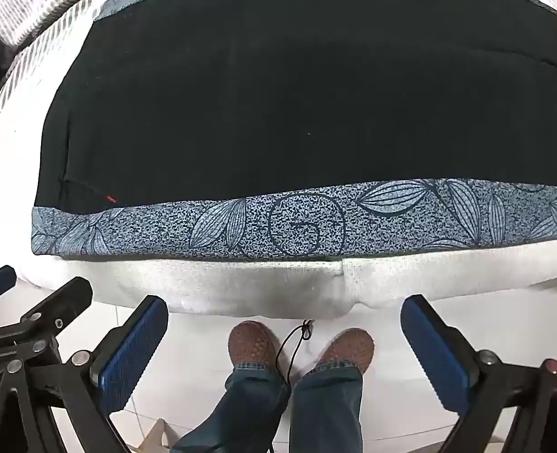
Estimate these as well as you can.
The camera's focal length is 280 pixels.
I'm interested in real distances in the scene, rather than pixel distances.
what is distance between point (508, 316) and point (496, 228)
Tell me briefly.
0.718 m or so.
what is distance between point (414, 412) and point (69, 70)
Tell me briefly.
1.046 m or so.
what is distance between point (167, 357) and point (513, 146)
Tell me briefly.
0.875 m or so.
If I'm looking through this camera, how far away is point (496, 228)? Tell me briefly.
0.161 m, roughly.
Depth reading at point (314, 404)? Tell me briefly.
Depth: 0.434 m.
